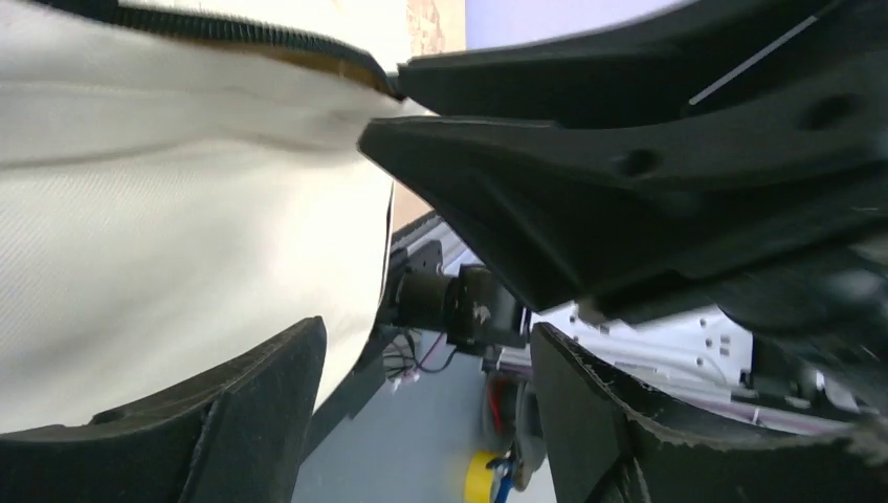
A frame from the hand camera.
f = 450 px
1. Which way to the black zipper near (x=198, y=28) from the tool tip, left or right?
left
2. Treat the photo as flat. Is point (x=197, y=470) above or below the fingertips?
below
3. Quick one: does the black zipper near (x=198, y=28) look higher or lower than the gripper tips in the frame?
higher
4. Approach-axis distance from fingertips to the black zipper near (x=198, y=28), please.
4.0 cm
